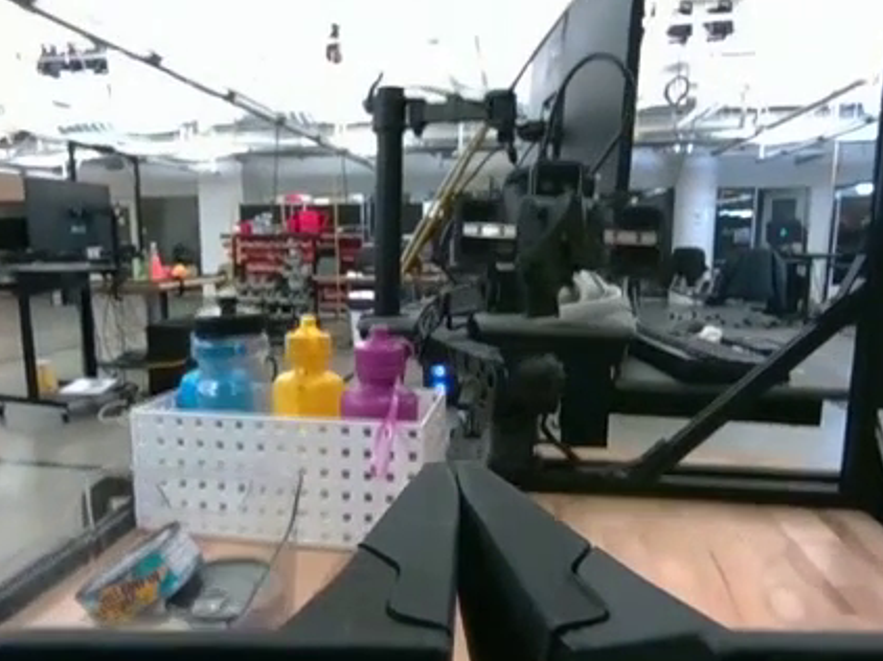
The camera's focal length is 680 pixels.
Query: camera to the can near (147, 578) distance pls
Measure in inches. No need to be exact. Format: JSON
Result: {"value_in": 18}
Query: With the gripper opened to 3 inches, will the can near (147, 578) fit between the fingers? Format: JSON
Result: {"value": true}
